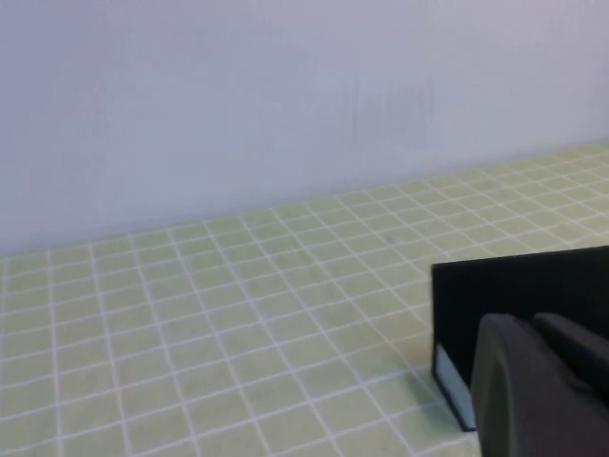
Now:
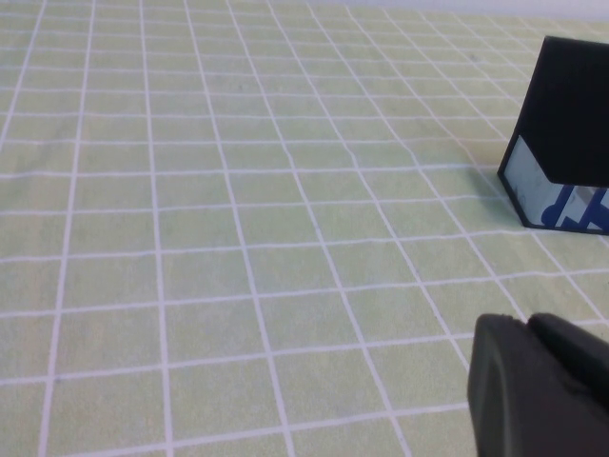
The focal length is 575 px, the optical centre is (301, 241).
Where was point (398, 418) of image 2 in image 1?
out of view
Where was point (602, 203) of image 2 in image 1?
hidden
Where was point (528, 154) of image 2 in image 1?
[449, 362]
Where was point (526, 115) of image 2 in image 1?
[439, 329]
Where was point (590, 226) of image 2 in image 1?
hidden
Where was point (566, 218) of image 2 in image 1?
hidden
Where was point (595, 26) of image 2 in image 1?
[489, 173]
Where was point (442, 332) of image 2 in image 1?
out of view
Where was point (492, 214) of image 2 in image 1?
[432, 423]
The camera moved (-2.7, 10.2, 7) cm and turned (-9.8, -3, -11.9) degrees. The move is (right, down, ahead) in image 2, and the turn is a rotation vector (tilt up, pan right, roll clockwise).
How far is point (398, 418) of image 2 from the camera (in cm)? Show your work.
In image 1: out of view, so can't triangulate
Depth: about 25.9 cm
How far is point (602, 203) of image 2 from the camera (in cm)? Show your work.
In image 1: hidden, so can't triangulate
Depth: about 38.3 cm
